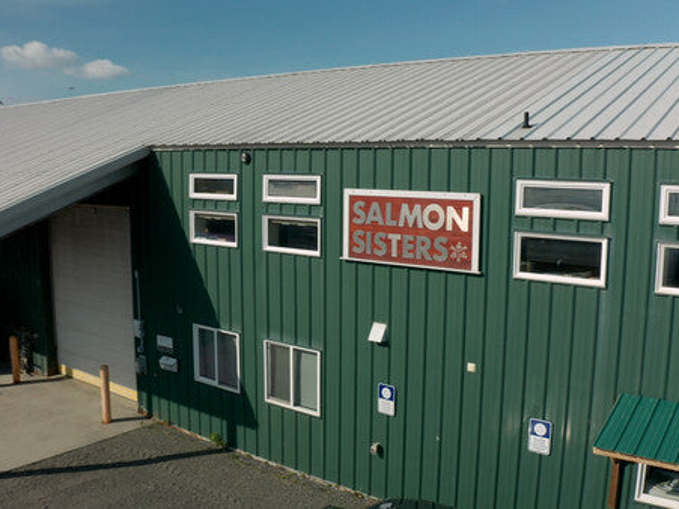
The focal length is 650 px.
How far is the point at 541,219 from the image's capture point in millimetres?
8134

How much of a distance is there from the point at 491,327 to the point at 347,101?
18.9ft

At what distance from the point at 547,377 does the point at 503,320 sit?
880mm

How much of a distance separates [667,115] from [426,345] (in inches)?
167

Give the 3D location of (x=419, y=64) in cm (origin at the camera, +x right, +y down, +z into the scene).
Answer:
(183, -438, 1510)

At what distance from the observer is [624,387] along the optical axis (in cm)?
788

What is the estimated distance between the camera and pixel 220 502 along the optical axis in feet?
32.4

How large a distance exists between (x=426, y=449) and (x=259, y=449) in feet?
10.9

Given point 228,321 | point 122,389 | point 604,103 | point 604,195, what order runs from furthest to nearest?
point 122,389, point 228,321, point 604,103, point 604,195

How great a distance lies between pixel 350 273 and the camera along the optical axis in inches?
389

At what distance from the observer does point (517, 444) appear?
862cm

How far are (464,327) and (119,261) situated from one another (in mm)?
7995

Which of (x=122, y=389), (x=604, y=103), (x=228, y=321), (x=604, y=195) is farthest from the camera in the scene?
(x=122, y=389)

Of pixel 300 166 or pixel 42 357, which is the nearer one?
pixel 300 166

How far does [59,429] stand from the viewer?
40.9 ft

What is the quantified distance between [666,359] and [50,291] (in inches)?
531

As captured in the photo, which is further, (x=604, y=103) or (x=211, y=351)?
(x=211, y=351)

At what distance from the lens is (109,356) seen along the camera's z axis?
1447cm

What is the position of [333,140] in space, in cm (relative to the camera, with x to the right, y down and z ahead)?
(-9, -169, 970)

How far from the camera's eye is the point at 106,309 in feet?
46.7

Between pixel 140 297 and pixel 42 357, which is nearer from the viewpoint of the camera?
pixel 140 297

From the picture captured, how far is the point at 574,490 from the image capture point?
8.20 meters

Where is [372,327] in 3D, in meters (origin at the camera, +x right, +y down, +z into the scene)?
(0.49, 1.09, 9.77)
